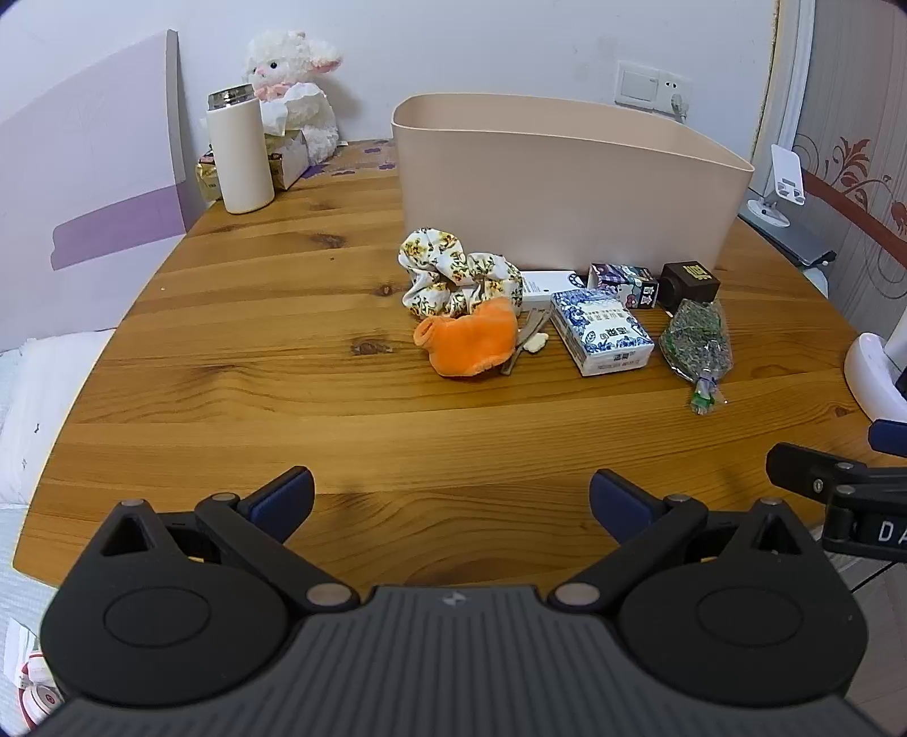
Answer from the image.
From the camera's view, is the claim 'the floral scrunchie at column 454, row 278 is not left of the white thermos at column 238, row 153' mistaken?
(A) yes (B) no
(B) no
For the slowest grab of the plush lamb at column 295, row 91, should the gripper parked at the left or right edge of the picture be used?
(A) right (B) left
(A) right
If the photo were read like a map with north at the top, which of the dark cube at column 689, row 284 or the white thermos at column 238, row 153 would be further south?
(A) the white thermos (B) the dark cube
(B) the dark cube
